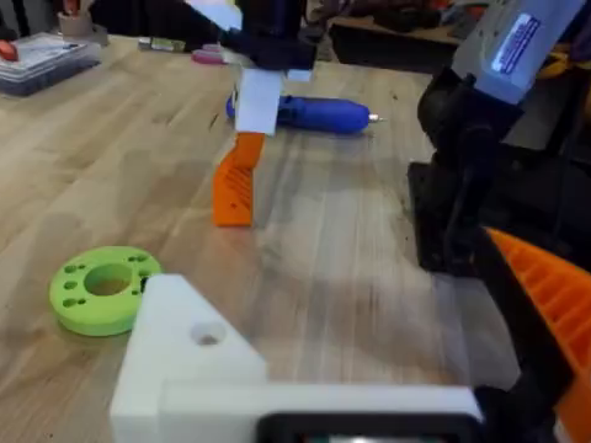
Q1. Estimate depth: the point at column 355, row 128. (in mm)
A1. 652mm.

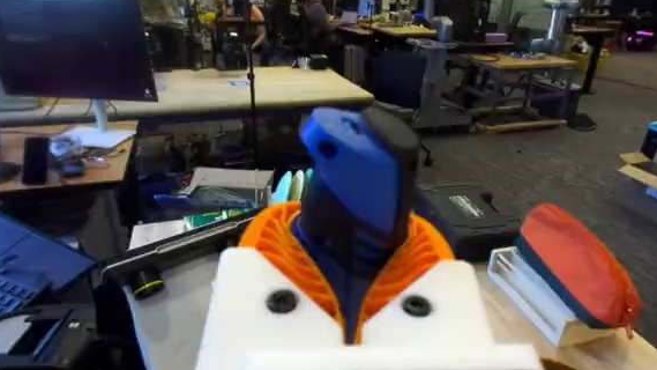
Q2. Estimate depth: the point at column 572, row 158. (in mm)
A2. 3904mm.

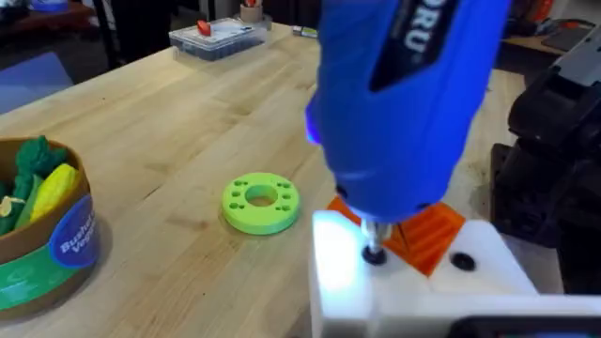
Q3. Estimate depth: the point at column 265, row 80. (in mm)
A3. 690mm.

